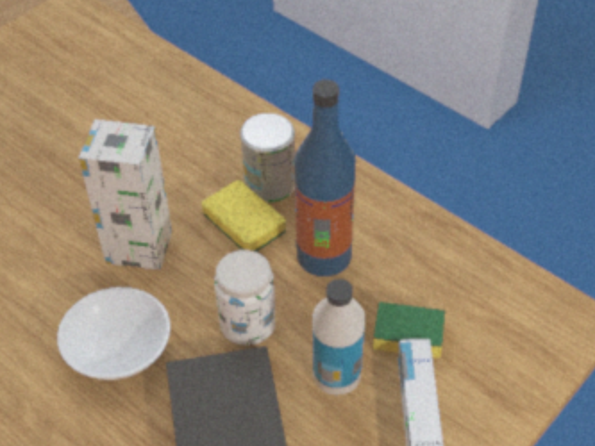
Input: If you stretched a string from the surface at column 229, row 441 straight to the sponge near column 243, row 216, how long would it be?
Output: 1.1 ft
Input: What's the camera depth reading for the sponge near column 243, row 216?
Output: 4.5 ft
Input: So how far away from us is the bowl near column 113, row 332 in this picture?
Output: 4.2 ft
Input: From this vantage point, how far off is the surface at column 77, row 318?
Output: 4.2 ft
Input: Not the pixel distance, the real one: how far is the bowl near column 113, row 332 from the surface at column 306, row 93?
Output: 5.4 ft
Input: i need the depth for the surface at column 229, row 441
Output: 3.8 ft
